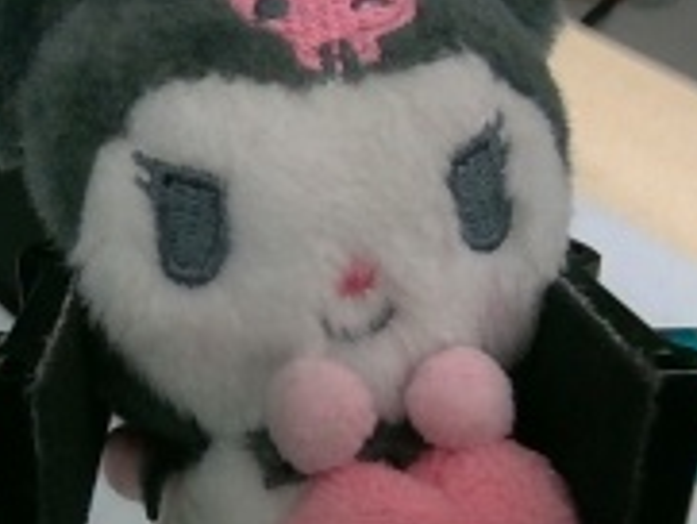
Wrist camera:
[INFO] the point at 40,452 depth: 3 inches.
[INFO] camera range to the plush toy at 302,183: 3 inches.
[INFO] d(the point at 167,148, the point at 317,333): 1 inch.
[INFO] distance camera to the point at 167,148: 3 inches.
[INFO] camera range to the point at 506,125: 3 inches.
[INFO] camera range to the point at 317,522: 3 inches.
